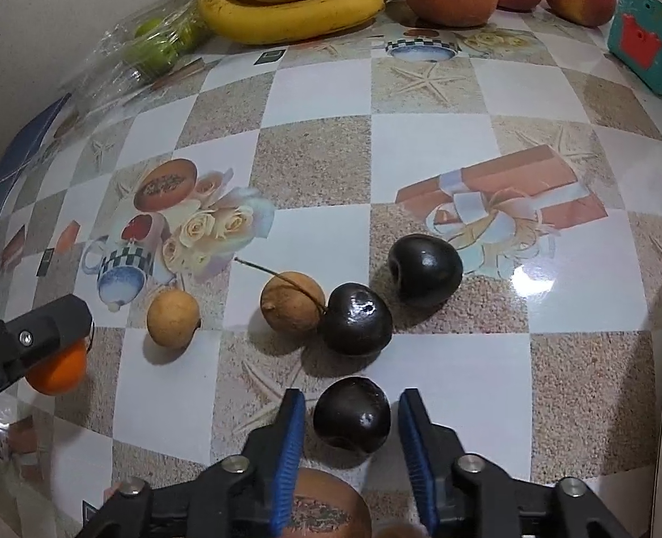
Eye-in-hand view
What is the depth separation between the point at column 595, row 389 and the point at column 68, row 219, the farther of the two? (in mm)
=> Roughly 122 mm.
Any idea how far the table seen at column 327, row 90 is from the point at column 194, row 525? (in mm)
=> Around 220 mm.
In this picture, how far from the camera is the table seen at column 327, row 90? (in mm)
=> The depth is 198 mm.
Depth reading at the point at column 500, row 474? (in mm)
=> 64 mm, roughly.
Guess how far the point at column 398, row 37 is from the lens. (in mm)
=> It's roughly 214 mm from the lens.
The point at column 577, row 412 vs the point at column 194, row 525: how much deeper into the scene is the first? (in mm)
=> I'd say 51 mm.
